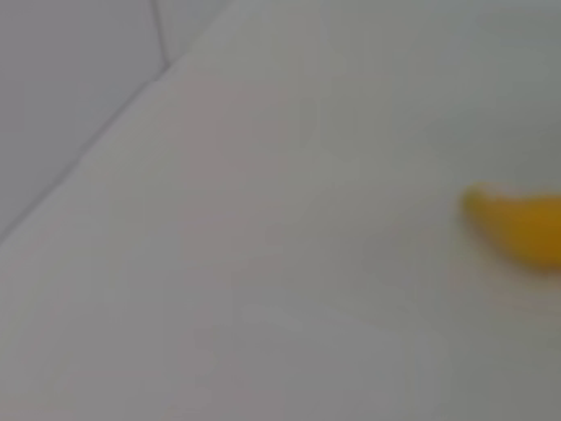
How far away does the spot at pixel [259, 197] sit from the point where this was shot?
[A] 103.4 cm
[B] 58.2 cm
B
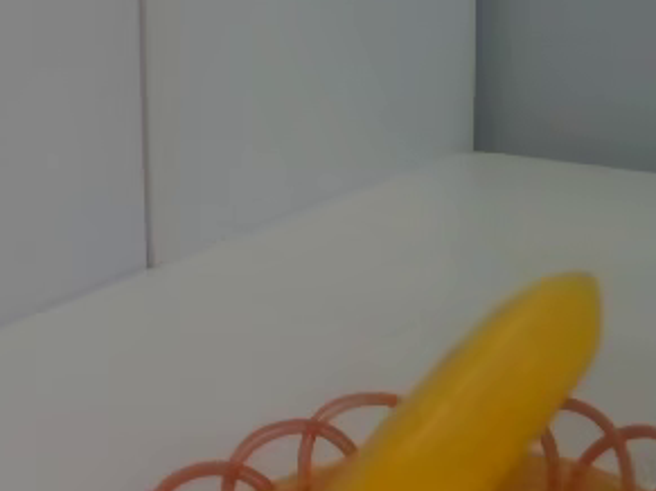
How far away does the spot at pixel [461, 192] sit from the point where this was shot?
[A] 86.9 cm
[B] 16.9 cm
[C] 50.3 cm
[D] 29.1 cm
A
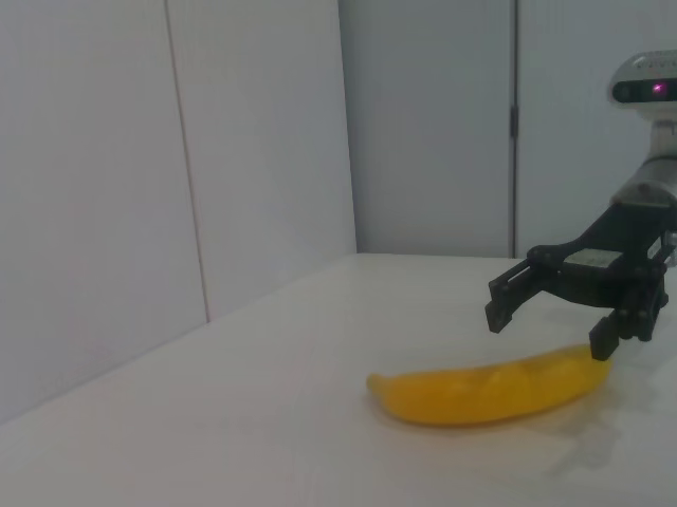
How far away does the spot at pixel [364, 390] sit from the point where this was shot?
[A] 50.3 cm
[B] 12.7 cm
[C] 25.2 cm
A
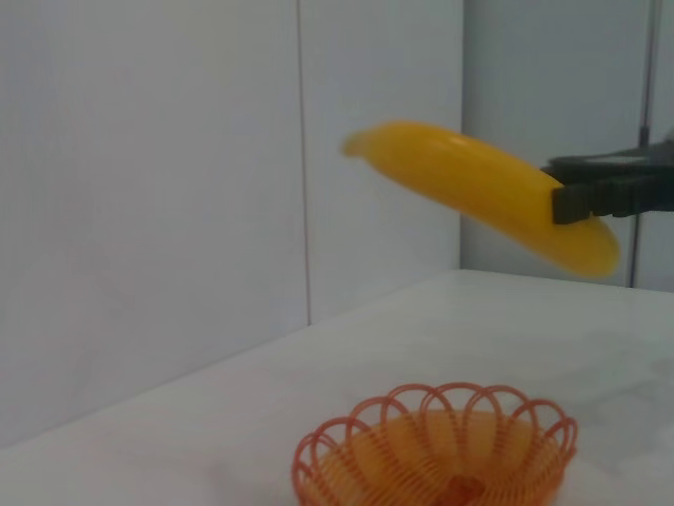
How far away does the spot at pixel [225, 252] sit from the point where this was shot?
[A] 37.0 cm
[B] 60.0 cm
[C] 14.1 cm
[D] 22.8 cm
B
